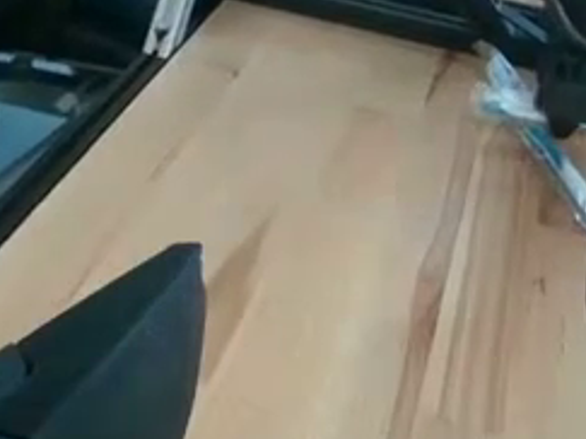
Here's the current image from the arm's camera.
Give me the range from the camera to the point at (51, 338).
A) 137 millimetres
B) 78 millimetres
B

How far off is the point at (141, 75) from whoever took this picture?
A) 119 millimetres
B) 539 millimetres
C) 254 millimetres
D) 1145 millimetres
B

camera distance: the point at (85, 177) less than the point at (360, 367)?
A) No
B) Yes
A

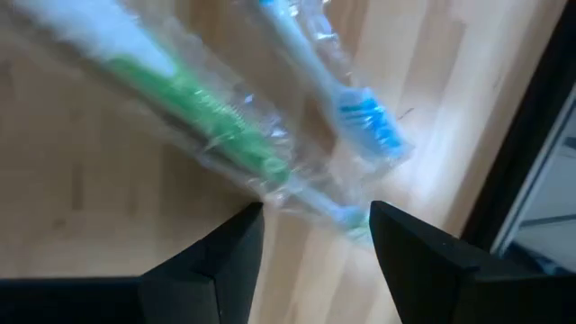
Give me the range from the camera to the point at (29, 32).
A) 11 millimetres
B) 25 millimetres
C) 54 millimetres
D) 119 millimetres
C

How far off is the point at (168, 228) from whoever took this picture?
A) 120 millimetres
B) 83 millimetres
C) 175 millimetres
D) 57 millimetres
B

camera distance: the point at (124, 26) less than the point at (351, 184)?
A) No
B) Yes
B

